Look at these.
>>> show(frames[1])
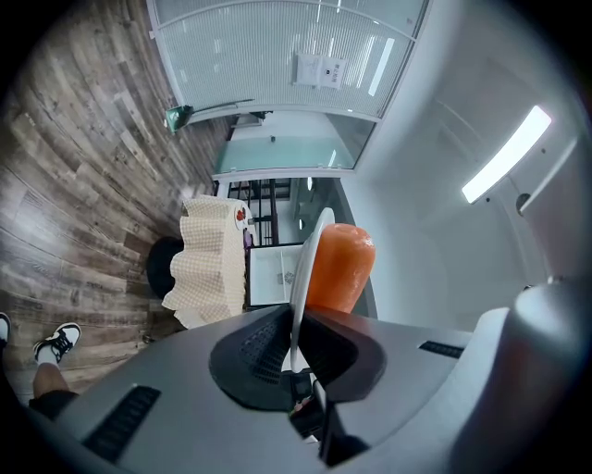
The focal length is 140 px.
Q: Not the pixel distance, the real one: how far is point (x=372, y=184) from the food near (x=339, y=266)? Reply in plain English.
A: Between point (x=372, y=184) and the food near (x=339, y=266), the distance is 266.9 centimeters.
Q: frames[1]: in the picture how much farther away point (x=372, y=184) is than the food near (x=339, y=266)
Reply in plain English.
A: The depth of point (x=372, y=184) minus the depth of the food near (x=339, y=266) comes out to 211.3 centimeters.
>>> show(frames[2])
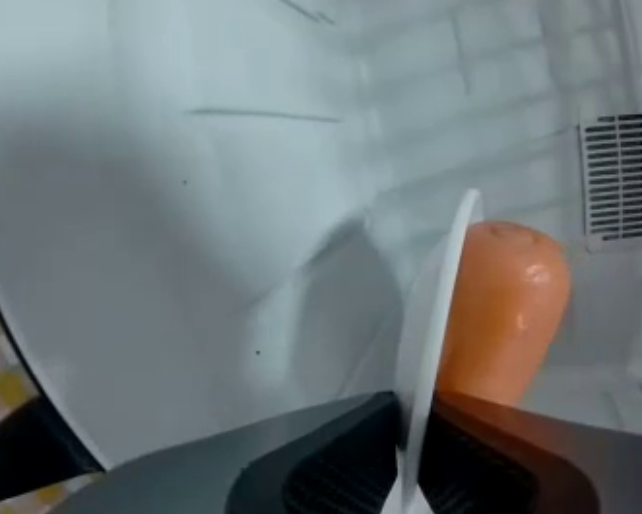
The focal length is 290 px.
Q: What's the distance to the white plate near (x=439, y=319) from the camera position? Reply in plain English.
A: The camera sees the white plate near (x=439, y=319) at a depth of 8.5 centimeters.
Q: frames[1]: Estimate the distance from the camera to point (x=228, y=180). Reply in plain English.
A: Point (x=228, y=180) lies at roughly 191.8 centimeters from the camera.
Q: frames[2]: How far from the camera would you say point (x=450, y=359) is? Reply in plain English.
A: The z-distance from the camera to point (x=450, y=359) is 9.3 centimeters.
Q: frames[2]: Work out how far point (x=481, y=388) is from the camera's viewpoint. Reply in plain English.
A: The depth of point (x=481, y=388) is 9.0 centimeters.
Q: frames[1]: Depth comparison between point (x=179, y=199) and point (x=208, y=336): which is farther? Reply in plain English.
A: Of the two, point (x=179, y=199) and point (x=208, y=336), the farther is point (x=179, y=199).
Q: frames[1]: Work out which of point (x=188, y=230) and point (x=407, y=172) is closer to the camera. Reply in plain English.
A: Comparing point (x=188, y=230) with point (x=407, y=172), the nearer to the camera is point (x=188, y=230).
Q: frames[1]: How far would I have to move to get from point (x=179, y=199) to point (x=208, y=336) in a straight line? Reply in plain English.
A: The direct distance between point (x=179, y=199) and point (x=208, y=336) works out to 151.9 centimeters.
